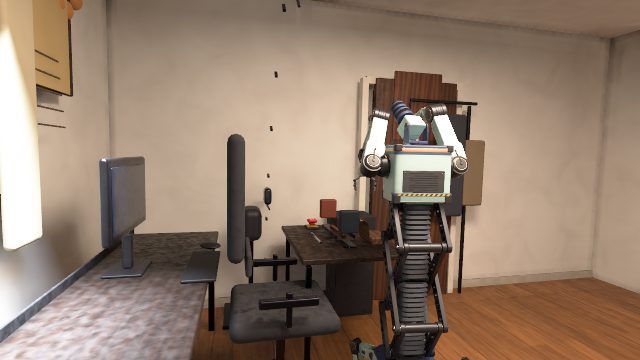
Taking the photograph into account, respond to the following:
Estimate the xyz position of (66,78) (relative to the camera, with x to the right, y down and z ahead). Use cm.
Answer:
(-132.5, -53.0, 181.3)

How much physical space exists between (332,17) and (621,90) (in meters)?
3.23

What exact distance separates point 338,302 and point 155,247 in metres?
1.51

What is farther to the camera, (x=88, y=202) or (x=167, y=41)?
(x=167, y=41)

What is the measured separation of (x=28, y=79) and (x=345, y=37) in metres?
2.38

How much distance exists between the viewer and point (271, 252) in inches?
123.63

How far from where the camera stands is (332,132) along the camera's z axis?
10.438 ft

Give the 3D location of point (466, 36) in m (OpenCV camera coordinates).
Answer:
(1.444, -1.415, 3.420)

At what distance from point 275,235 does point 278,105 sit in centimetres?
116.0

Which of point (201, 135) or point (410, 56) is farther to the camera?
point (410, 56)

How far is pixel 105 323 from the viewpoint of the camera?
122.6 centimetres

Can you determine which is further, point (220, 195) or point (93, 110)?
point (220, 195)

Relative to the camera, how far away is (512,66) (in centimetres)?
357.1

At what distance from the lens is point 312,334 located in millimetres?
1660

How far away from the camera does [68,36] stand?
1859 mm

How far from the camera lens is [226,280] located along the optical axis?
306.6cm

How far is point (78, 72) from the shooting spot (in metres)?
2.21

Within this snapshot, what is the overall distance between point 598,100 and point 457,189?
2.17 meters

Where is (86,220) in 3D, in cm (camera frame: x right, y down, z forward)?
(-157.4, 27.3, 233.9)

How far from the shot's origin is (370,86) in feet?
10.60

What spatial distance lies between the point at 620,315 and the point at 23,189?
171.37 inches

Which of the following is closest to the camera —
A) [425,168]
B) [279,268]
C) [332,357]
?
[425,168]

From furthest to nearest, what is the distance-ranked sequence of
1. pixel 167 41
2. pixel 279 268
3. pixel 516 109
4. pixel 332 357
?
pixel 516 109 → pixel 279 268 → pixel 167 41 → pixel 332 357
